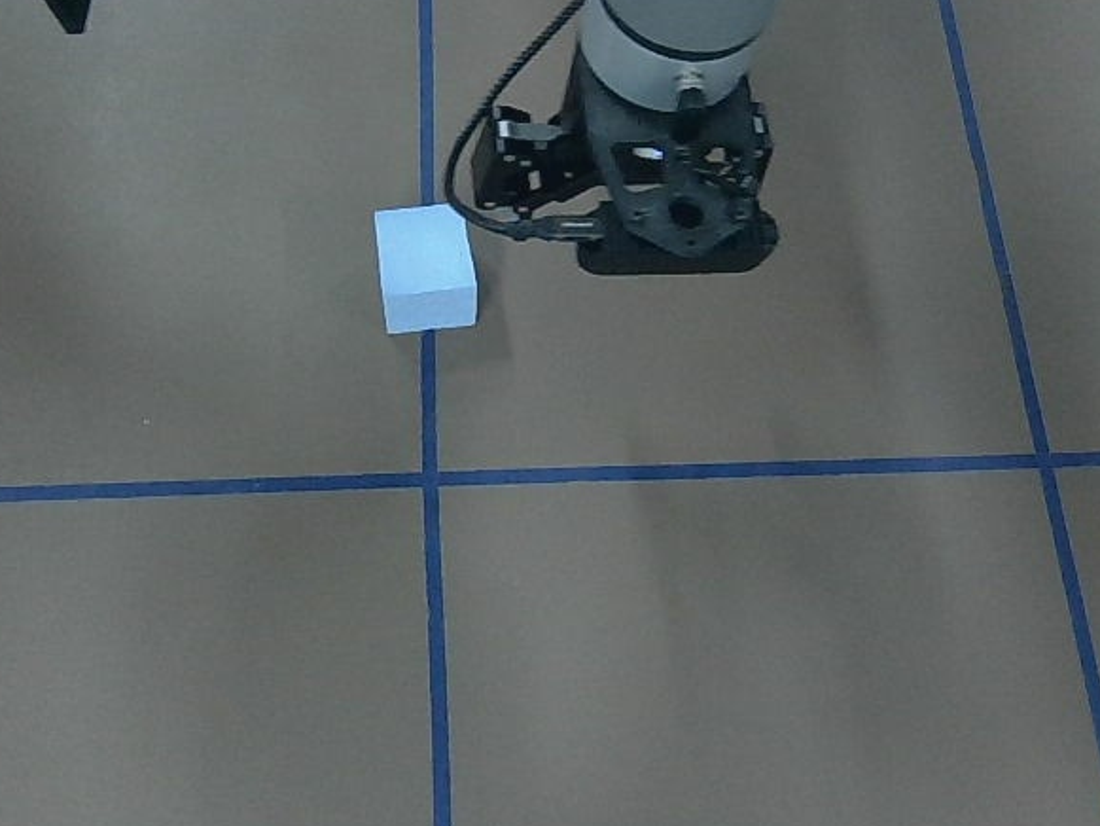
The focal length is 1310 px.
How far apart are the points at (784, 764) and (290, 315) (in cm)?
42.2
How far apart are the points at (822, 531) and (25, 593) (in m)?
0.495
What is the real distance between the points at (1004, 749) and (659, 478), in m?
0.259
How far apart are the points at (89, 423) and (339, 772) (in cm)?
27.4
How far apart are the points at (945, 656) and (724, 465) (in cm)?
17.7
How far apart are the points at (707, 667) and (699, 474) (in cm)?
12.3
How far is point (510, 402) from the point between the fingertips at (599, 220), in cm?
17.0
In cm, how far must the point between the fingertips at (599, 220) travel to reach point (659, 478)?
19.6
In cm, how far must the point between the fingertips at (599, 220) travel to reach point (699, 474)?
20.3
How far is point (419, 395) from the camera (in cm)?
85.5
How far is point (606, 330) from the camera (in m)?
0.881
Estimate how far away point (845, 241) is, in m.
0.921
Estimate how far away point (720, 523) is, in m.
0.833
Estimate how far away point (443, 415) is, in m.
0.850
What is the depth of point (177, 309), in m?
0.875
